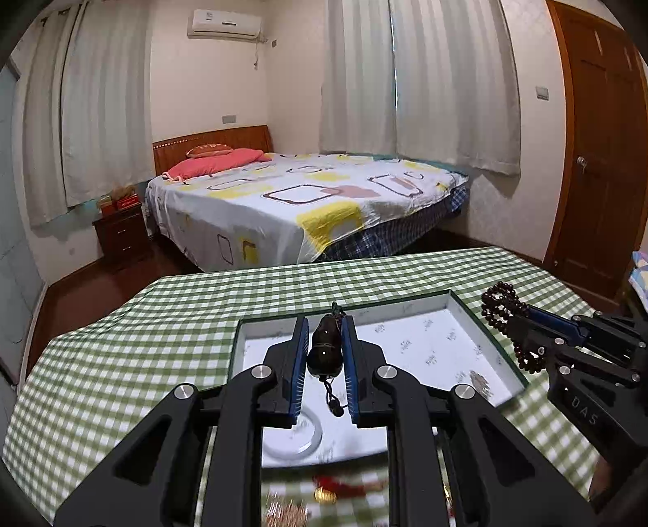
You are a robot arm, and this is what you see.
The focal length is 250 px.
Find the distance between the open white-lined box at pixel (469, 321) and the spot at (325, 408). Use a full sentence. Going straight from the open white-lined box at pixel (469, 321) to the spot at (325, 408) covers 9.4 inches.
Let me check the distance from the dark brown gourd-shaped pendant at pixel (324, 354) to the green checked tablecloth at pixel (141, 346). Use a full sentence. Between the dark brown gourd-shaped pendant at pixel (324, 354) and the green checked tablecloth at pixel (141, 346), the distance is 15.2 inches.
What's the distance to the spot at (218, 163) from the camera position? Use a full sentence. Along the camera's viewing axis, the spot at (218, 163) is 73.8 inches out.
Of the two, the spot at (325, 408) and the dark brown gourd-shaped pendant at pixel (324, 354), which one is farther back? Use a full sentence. Of the spot at (325, 408) and the dark brown gourd-shaped pendant at pixel (324, 354), the one farther from the camera is the spot at (325, 408).
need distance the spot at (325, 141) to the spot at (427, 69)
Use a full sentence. The spot at (427, 69) lies at a distance from the spot at (325, 141) of about 44.9 inches.
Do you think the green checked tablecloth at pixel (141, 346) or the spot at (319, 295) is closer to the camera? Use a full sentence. Of the green checked tablecloth at pixel (141, 346) and the spot at (319, 295), the lower depth value goes to the green checked tablecloth at pixel (141, 346).
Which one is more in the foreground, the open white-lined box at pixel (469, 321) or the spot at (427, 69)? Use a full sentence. Comparing the open white-lined box at pixel (469, 321) with the spot at (427, 69), the nearer to the camera is the open white-lined box at pixel (469, 321).
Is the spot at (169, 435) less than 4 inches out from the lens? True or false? True.
